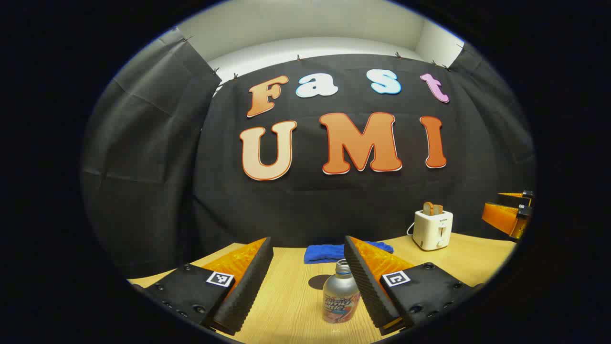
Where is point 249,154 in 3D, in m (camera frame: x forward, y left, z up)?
(0.708, 0.266, 0.116)

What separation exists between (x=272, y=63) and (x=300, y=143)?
2.858 feet

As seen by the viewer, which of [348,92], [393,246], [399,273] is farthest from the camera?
[348,92]

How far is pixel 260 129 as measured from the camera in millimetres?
713

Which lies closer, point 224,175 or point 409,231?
point 409,231

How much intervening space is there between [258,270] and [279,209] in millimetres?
582

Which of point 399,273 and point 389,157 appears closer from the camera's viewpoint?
point 399,273

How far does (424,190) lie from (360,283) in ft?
2.301

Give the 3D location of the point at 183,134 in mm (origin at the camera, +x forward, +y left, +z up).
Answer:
(654, 707, 264)

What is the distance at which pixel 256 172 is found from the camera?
69.0cm

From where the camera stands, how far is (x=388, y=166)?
0.585 meters

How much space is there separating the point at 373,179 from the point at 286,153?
403 mm

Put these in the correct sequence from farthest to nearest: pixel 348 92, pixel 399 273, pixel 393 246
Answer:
pixel 348 92, pixel 393 246, pixel 399 273

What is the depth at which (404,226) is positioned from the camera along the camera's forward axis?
22.73 inches

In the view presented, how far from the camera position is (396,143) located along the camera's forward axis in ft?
1.917

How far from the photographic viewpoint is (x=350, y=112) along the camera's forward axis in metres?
0.626

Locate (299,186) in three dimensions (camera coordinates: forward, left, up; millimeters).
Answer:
(649, 20, -54)

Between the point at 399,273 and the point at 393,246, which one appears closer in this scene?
the point at 399,273

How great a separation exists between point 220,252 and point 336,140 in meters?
0.770

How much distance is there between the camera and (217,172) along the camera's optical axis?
727 millimetres

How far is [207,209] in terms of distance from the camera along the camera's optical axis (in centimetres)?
71.0

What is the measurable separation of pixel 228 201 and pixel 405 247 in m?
0.866

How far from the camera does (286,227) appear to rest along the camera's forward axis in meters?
0.654
